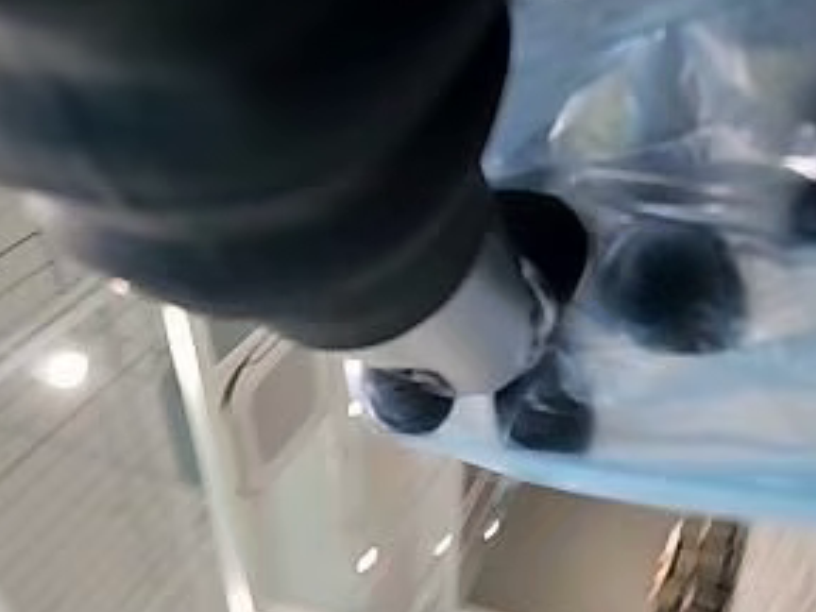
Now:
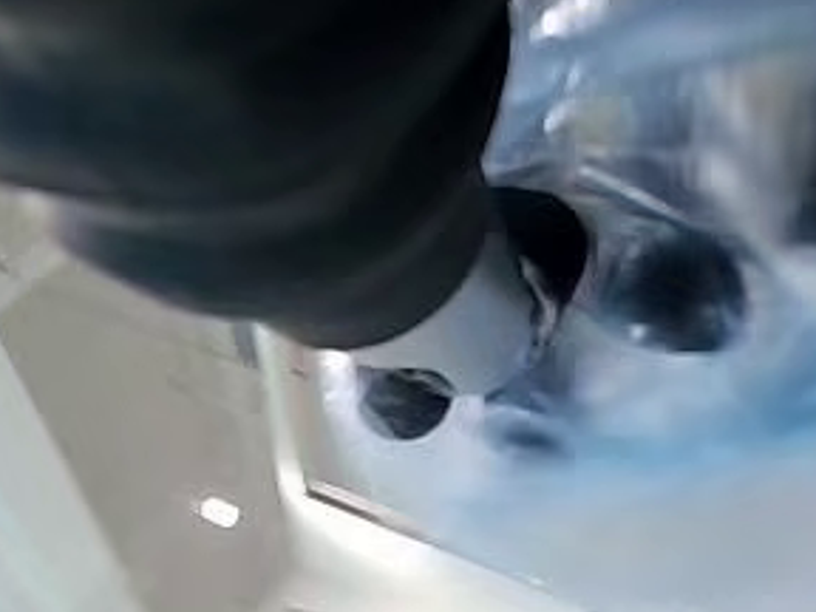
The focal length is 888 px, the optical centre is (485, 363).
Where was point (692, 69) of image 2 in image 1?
moved
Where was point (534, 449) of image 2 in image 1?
moved
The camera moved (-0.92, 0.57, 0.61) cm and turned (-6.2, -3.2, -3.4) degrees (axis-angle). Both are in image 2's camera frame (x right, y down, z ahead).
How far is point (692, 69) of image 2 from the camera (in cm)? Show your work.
Same point in image 1: it moved, so can't triangulate
Depth: about 12.5 cm
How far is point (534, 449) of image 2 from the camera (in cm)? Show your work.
Same point in image 1: it moved, so can't triangulate
Depth: about 14.2 cm
